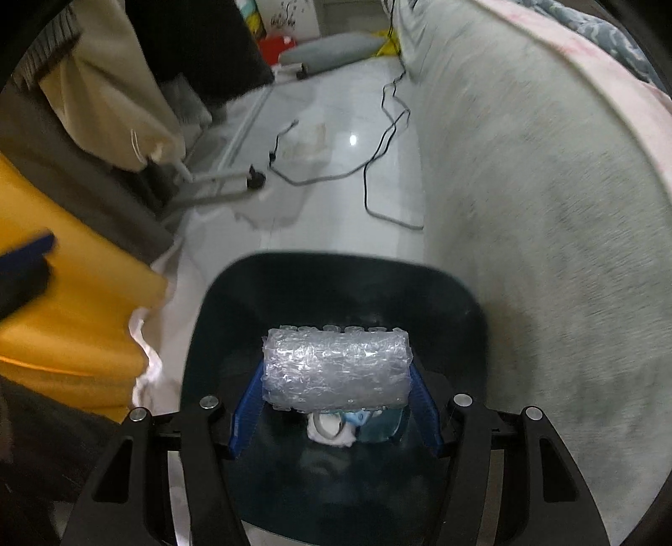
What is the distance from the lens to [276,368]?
0.098 metres

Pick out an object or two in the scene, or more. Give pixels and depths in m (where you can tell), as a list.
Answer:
- dark teal trash bin (336, 273): 0.200 m
- yellow cloth (75, 303)

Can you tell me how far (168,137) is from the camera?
279 millimetres

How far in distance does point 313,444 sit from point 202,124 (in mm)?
799

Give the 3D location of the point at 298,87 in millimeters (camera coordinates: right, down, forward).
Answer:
(-146, -762, 785)

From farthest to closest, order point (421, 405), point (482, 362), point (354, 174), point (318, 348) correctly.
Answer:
point (354, 174), point (482, 362), point (318, 348), point (421, 405)

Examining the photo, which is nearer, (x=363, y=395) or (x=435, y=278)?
(x=363, y=395)

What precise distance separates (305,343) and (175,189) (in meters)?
0.738

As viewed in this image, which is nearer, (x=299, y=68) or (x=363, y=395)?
(x=363, y=395)

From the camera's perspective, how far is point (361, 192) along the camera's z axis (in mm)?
549

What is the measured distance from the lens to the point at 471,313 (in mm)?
156

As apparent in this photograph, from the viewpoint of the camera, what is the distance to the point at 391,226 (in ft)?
1.666

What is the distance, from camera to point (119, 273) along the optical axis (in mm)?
387

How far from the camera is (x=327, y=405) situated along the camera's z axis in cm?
9.6

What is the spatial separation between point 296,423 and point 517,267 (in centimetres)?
38.9

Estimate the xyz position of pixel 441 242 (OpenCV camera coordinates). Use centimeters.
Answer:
(11.7, -4.4, 26.7)

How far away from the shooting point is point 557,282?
0.270ft

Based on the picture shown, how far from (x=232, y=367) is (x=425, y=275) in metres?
0.193
